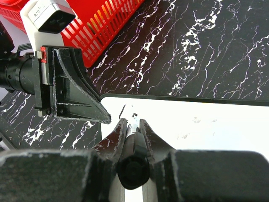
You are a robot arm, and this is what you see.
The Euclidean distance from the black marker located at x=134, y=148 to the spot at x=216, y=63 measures 0.352 m.
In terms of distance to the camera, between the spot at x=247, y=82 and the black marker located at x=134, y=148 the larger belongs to the spot at x=247, y=82.
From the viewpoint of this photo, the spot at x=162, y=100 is 0.202 m away.
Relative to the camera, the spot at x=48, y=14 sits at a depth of 0.195 m.
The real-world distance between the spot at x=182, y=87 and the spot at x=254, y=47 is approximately 0.177 m.
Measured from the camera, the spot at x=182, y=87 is 0.366 m away.
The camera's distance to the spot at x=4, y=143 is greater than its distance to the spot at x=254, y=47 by 0.115 m.
